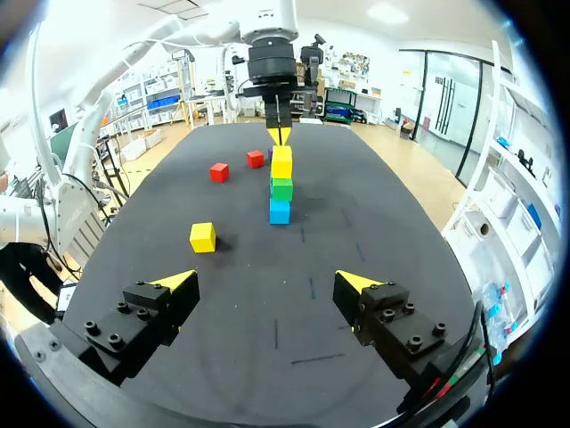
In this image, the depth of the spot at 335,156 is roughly 494 mm.
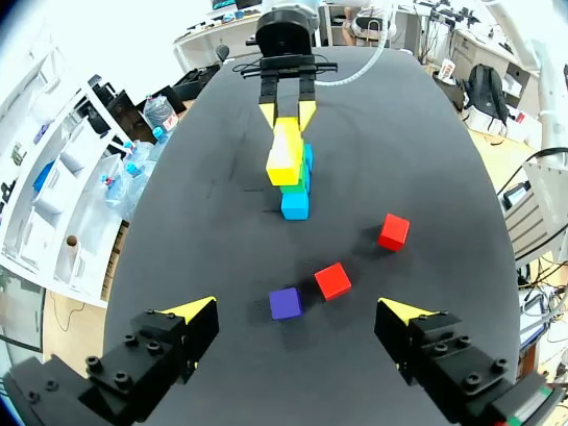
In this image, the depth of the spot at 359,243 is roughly 262 mm.
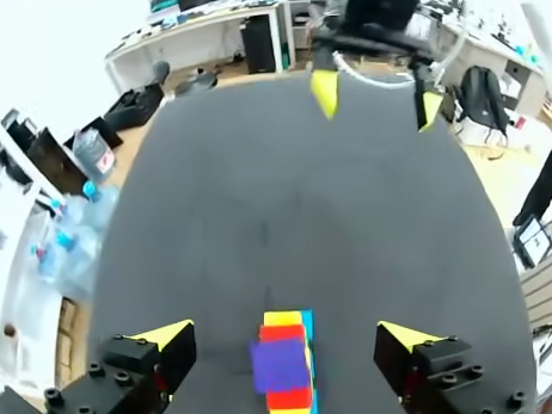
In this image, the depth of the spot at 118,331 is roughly 282 mm.
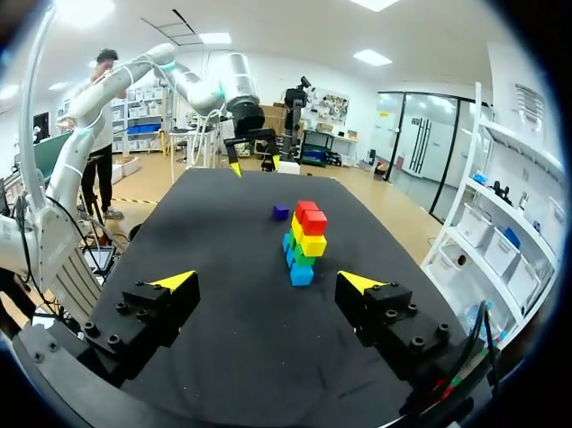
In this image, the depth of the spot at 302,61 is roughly 3266 mm.
